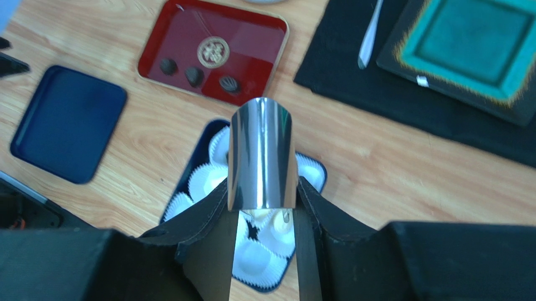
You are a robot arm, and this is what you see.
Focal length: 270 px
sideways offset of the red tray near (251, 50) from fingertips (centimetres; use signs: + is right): -2.1
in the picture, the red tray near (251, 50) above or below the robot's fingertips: above
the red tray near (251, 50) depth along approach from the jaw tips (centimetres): 33.3
